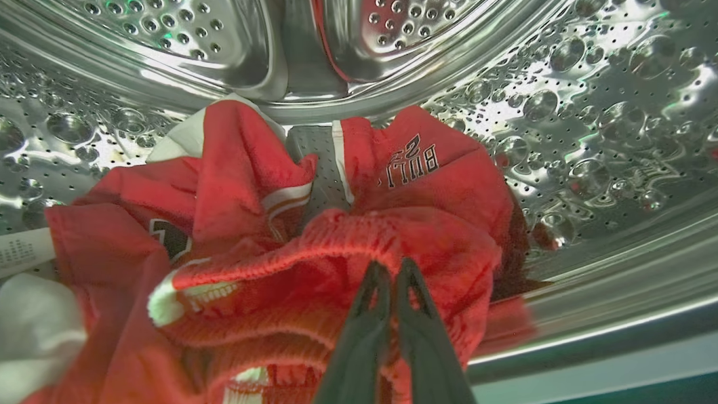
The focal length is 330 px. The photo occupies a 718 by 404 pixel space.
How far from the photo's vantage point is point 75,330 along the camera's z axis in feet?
0.345

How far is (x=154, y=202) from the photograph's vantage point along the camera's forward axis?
194 mm

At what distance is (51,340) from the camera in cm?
10.0

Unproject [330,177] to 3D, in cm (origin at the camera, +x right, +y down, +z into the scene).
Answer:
(-2.1, -1.7, 24.9)

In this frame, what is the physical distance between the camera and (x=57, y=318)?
107 millimetres

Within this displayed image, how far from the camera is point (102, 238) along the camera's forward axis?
0.158 meters

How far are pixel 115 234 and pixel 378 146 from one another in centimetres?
17.2

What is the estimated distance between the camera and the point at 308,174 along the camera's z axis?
0.769 ft

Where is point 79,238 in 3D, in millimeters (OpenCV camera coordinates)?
(-127, 17, 156)

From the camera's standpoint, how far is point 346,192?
0.245 metres

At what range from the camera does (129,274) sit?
0.488 ft

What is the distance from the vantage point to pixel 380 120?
28.0 centimetres

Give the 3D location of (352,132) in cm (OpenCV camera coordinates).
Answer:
(-0.5, -5.4, 26.2)
